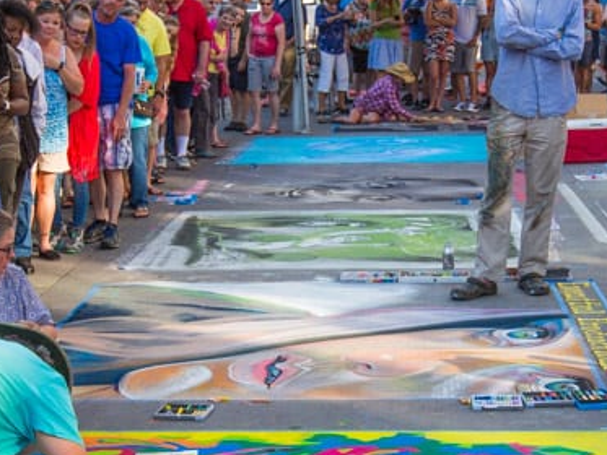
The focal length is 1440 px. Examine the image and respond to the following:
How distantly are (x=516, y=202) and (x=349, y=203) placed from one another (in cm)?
143

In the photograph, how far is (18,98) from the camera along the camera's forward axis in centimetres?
855

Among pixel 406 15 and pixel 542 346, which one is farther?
pixel 406 15

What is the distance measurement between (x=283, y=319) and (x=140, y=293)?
1.15 meters

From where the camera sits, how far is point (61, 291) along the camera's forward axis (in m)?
8.92

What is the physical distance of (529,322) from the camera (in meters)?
7.90

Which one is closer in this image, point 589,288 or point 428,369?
point 428,369

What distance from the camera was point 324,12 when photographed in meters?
19.2

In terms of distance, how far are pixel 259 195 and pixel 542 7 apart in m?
5.15

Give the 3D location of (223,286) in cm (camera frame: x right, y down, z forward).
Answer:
(-50, 37, 899)

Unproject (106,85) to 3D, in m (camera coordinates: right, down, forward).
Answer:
(-1.41, -1.02, 10.46)

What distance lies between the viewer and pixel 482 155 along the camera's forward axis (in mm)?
15623

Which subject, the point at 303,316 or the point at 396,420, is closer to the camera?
the point at 396,420

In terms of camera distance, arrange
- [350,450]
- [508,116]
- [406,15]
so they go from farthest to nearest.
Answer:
[406,15], [508,116], [350,450]

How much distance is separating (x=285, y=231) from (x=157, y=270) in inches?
68.8

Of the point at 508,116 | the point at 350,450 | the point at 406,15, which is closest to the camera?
the point at 350,450

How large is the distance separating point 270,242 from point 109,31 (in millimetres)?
1917

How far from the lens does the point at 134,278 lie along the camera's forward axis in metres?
9.29

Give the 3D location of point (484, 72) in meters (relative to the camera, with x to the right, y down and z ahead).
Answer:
(2.82, -2.42, 22.61)

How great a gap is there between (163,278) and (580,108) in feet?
30.5

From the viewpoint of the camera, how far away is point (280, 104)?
20.5m

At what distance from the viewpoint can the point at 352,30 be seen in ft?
67.1

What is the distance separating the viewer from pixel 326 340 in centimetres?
761
